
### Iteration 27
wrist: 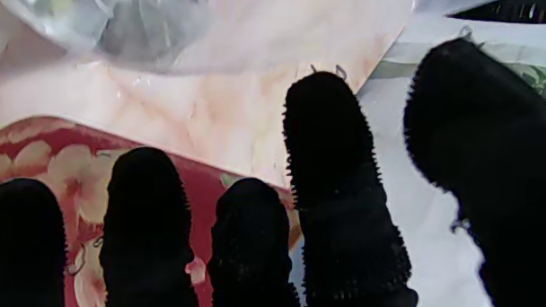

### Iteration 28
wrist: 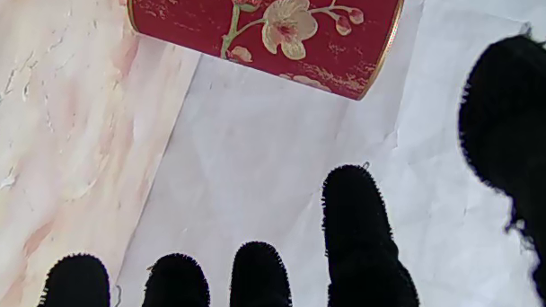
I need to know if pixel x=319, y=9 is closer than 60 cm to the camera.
Yes.
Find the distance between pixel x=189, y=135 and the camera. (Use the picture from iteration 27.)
43.1 cm.
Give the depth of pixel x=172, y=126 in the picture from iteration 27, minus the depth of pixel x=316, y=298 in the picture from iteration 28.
-11.2 cm.
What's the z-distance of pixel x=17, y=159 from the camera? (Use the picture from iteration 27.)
24.4 cm.
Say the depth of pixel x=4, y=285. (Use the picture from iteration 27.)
9.8 cm.
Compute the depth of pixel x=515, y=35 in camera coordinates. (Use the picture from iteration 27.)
87.1 cm.
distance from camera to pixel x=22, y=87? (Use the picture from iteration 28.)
23.0 cm.
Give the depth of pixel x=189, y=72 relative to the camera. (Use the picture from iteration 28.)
62.0 cm.
